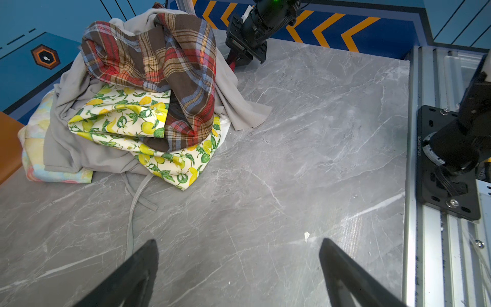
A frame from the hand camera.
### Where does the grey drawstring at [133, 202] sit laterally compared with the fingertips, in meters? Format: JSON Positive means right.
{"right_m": -0.181}

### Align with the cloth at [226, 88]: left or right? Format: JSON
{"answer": "left"}

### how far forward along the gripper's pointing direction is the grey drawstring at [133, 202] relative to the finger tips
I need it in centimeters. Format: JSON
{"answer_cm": 16.8}

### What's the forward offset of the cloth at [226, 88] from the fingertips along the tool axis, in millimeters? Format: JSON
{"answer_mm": 298}

